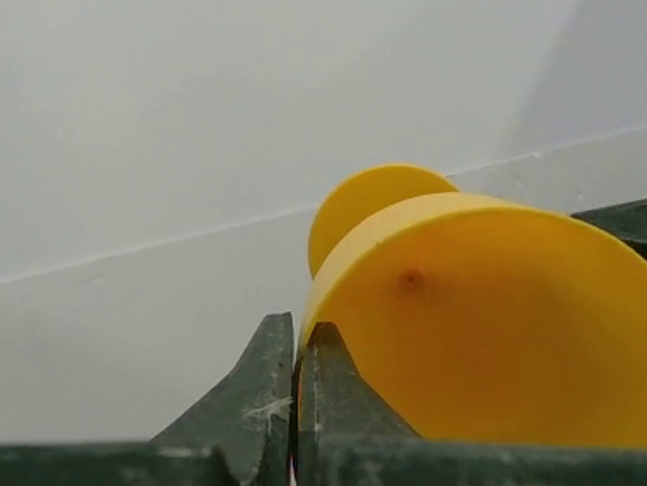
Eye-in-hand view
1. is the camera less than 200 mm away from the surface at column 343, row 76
No.
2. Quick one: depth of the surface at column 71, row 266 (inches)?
Somewhere near 19.6 in.
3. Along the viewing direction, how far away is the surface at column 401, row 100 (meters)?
It's roughly 0.595 m from the lens.
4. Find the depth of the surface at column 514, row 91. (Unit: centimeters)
That's 63.0 cm.
